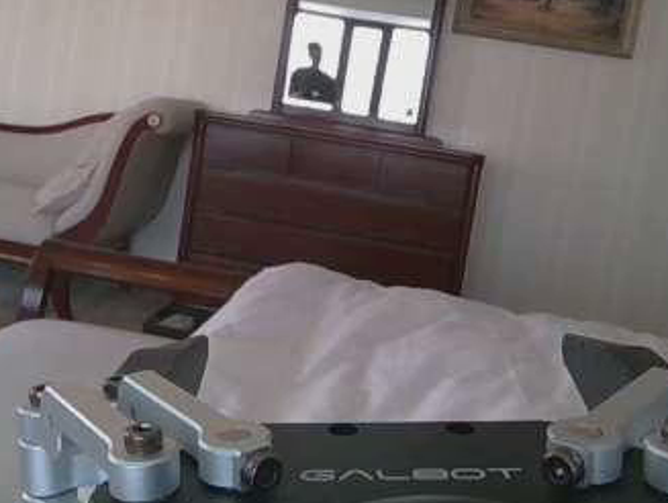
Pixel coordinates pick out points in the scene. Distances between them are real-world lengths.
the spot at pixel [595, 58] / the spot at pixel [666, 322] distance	4.0 ft.
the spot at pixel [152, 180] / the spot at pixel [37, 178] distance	2.2 ft.
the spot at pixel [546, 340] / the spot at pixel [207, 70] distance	8.3 ft.
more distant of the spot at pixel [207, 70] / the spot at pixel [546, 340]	The spot at pixel [207, 70].
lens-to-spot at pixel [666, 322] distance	12.0 ft.
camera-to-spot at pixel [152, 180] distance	10.7 ft.
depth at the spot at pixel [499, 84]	11.6 ft.
